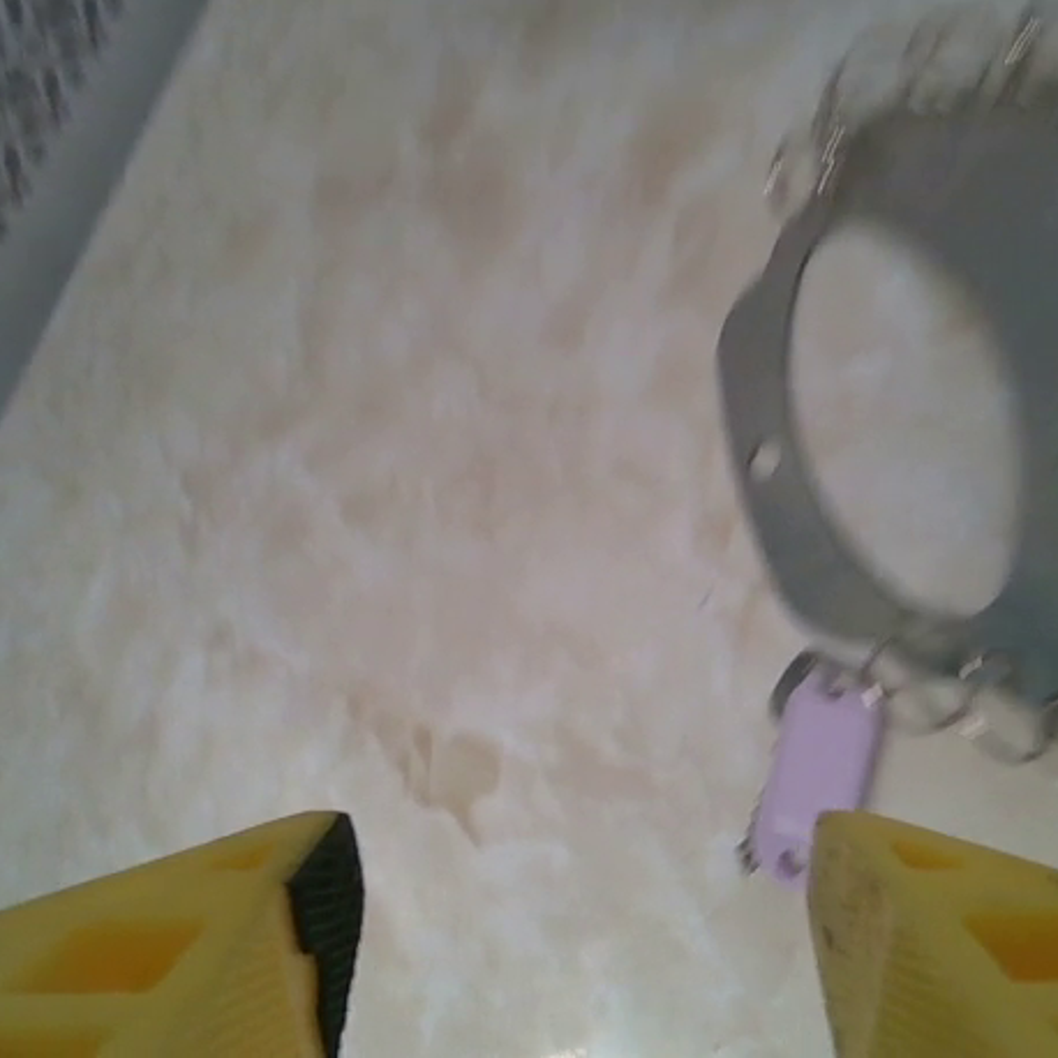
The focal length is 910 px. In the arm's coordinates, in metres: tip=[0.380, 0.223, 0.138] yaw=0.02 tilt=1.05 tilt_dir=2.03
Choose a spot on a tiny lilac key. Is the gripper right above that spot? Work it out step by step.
Tiny lilac key: at (828, 763)
Spot straight below the gripper: (948, 897)
Error right in the image ≈ -0.022 m
Error up in the image ≈ 0.029 m
Image right, in the arm's axes = (cos(yaw), sin(yaw)) = (cos(0.02), sin(0.02)) = (1.000, 0.020)
Image up, in the arm's axes = (-sin(yaw), cos(yaw)) = (-0.020, 1.000)
Move = error right * image right + error up * image up = -0.022 * (1.000, 0.020) + 0.029 * (-0.020, 1.000) = (-0.023, 0.029) m
Goal = tip + move = (0.380, 0.223) + (-0.023, 0.029) = (0.357, 0.252) m
Distance to move = sqrt((-0.023)^2 + 0.029^2) = 0.037 m
Lined up (within 0.02 m)? 0.037 >= 0.02, so no
